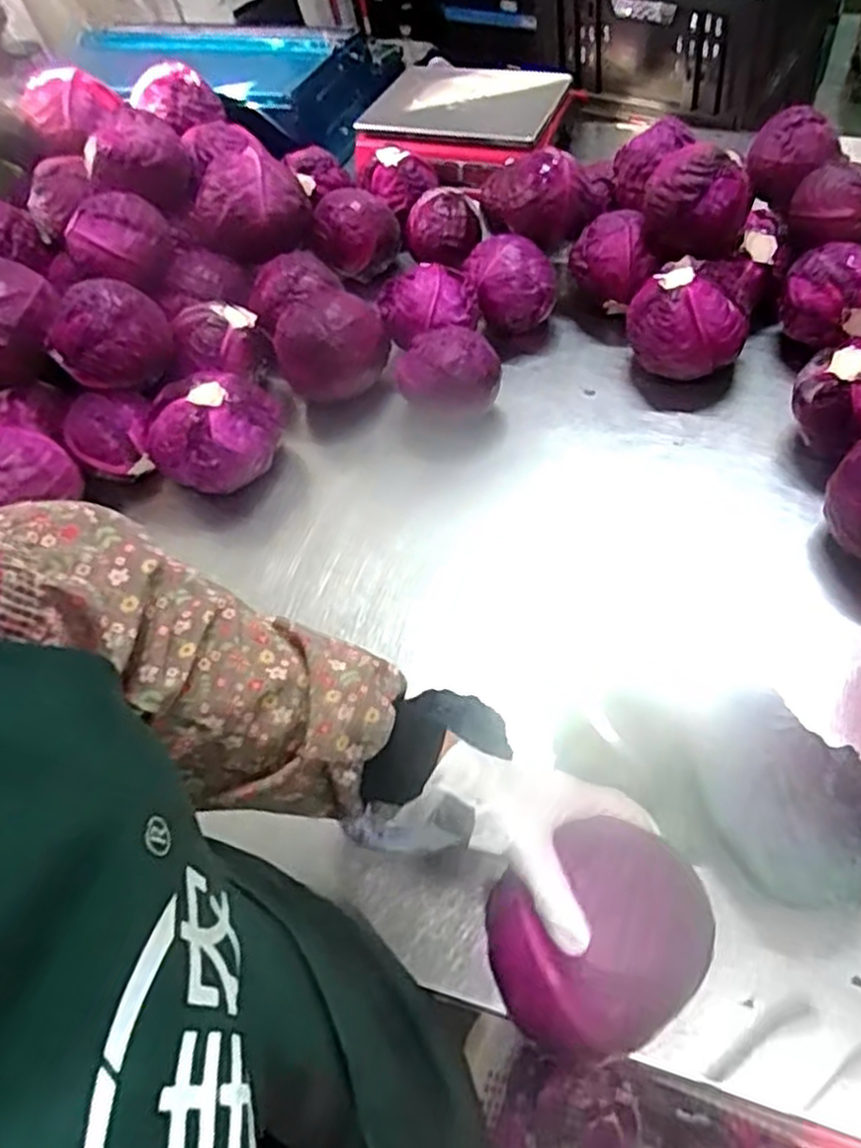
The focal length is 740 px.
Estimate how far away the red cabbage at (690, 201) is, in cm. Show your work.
Edge pixels: (700, 141), (700, 260)
Physical size ~ 13.6 cm
Size in the image = 260 - 141 = 119 px
Distance = focal length * physical size / size in the image = 740 * 13.6 / 119 = 84.6 cm
